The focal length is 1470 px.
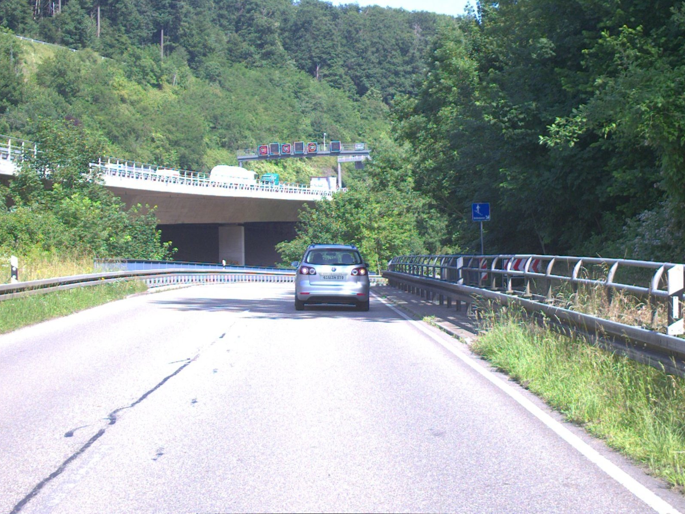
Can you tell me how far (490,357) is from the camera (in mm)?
19665

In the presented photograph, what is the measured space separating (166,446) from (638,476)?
3.47m

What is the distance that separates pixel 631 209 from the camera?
33.6 metres

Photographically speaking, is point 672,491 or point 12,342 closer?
point 672,491

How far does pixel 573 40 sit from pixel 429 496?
27.1 m

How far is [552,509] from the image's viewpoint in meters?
8.63

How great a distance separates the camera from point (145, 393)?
14814 millimetres

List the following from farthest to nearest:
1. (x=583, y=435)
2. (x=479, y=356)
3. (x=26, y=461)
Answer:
(x=479, y=356) → (x=583, y=435) → (x=26, y=461)

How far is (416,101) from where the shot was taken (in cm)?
7726

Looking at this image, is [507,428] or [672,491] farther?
[507,428]

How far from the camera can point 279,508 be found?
848 centimetres

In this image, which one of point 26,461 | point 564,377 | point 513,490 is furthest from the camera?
point 564,377

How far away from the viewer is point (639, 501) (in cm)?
897

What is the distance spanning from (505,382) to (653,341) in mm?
3934

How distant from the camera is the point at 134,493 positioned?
898 cm

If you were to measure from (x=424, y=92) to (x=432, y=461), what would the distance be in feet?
226

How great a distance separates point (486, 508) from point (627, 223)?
2650 centimetres

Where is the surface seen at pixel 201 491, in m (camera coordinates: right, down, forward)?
(-0.86, 1.43, 8.97)

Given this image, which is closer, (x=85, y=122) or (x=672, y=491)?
(x=672, y=491)

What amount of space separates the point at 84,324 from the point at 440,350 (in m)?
8.90

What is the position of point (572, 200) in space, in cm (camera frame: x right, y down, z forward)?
(554, -136, 3540)

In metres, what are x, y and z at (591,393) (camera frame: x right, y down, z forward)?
(2.17, 1.18, 12.81)

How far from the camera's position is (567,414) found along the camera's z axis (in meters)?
13.2
